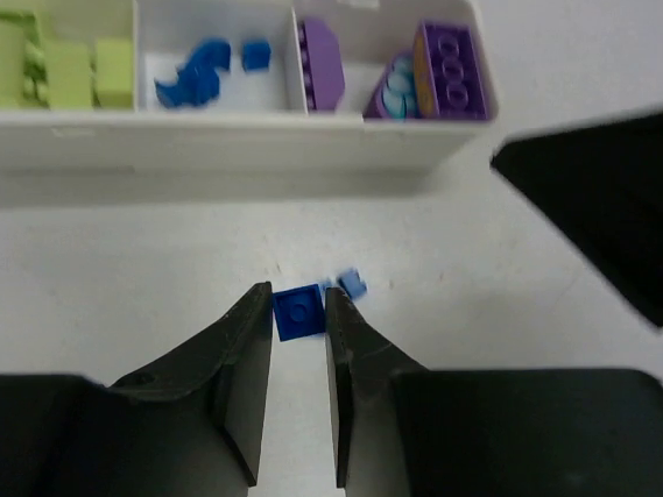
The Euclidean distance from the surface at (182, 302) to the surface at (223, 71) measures 14.3 cm.
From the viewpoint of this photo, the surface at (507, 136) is 32.7 cm away.
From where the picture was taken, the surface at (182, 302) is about 24.0 cm away.
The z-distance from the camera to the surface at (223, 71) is 27.8 cm.
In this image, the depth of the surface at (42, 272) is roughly 22.7 cm.
